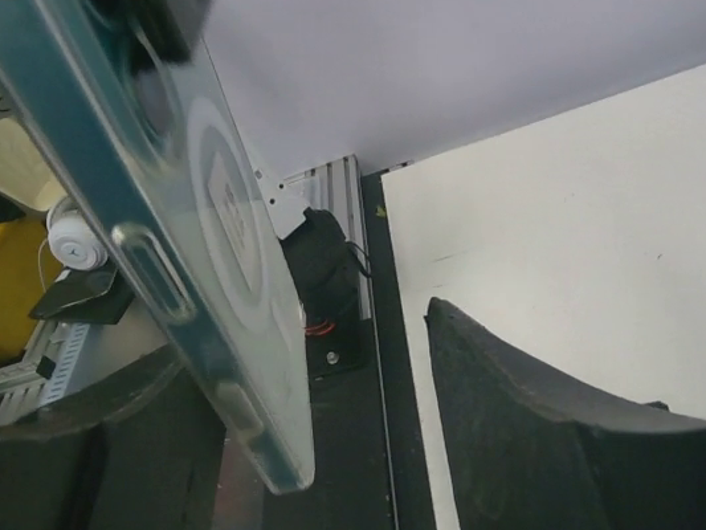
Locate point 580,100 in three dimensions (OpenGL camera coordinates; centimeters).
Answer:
(35.4, 25.7, -80.2)

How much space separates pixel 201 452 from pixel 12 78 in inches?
3.08

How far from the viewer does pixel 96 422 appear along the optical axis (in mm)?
69

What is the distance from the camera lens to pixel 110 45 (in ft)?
0.22

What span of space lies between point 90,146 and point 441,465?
0.46m

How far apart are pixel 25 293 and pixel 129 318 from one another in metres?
1.75

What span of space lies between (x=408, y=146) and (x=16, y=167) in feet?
6.16

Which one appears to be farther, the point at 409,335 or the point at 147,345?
the point at 147,345

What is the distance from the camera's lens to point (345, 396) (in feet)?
1.80

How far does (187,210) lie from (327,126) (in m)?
0.76

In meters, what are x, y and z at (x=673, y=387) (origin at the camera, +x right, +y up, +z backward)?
(0.269, -0.103, -0.442)

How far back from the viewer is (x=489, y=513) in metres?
0.09

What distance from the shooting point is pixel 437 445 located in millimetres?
482

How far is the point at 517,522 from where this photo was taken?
79 millimetres

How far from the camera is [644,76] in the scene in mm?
781

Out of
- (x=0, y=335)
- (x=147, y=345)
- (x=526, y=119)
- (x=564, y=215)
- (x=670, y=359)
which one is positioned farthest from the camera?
(x=0, y=335)

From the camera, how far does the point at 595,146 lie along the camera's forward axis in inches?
26.23

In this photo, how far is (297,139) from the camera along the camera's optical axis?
0.83m

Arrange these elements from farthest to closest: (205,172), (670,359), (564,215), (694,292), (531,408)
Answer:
(564,215) → (694,292) → (670,359) → (205,172) → (531,408)

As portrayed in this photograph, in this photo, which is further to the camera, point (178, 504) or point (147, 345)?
point (147, 345)

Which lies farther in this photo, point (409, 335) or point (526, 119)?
point (526, 119)

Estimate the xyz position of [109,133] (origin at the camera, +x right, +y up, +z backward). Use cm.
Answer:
(-3.2, 1.7, -6.5)

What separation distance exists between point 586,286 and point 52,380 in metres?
0.73
